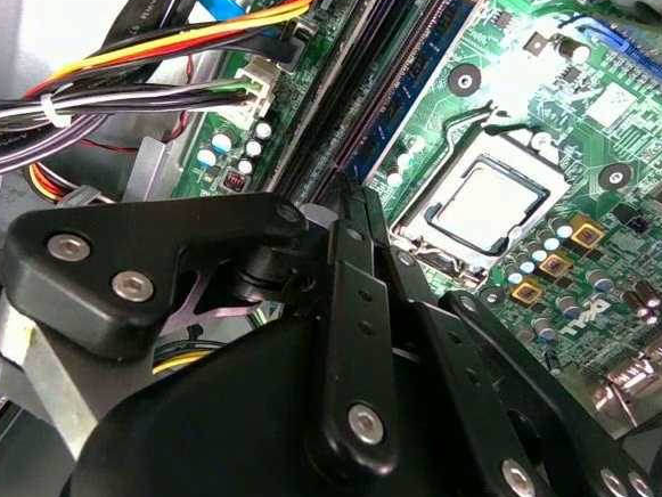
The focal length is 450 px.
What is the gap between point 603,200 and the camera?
0.620 ft

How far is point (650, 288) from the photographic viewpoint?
21.1cm

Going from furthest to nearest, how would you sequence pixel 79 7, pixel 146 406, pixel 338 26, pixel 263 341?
pixel 79 7 → pixel 338 26 → pixel 263 341 → pixel 146 406

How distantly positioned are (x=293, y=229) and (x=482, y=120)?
99 mm

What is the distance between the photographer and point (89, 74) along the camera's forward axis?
0.122m

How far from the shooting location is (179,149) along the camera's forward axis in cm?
19.7

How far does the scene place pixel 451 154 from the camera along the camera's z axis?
180mm

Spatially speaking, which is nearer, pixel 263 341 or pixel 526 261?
pixel 263 341

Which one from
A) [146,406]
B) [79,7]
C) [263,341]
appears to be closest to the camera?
[146,406]

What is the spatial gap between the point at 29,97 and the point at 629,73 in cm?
19.7

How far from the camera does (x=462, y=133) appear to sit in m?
0.176

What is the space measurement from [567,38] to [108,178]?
20.2cm

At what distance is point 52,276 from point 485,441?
2.90 inches

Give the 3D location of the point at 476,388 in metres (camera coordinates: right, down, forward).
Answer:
(0.027, 0.026, 0.086)

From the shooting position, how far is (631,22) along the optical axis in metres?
0.132

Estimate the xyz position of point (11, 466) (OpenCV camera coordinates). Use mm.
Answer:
(-143, 98, 199)

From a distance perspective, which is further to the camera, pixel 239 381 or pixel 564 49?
pixel 564 49

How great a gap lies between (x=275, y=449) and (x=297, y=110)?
135 millimetres

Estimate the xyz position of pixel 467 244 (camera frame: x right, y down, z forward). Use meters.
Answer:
(0.060, -0.002, 0.200)

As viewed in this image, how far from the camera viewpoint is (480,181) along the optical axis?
0.183 m

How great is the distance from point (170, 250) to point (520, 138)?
0.143 metres

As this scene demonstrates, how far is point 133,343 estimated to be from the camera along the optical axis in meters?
0.072

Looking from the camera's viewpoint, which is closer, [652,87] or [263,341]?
[263,341]
